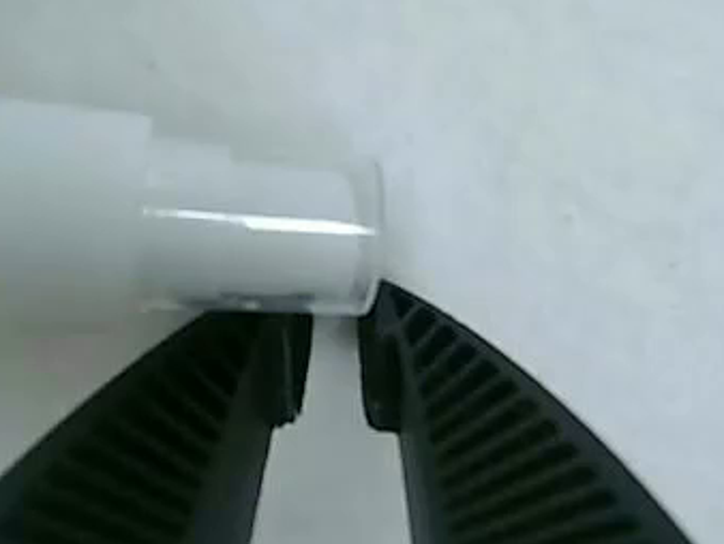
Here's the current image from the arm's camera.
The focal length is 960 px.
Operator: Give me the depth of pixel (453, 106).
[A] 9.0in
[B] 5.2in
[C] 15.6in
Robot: B
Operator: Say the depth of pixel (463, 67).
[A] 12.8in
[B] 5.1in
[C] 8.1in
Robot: B
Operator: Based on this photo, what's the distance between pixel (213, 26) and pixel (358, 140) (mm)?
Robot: 25mm
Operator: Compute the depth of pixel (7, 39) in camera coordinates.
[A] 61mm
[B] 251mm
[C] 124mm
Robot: C
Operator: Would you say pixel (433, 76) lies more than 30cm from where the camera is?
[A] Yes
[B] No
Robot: B
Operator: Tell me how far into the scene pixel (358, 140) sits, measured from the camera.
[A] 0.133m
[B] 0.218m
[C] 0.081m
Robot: A
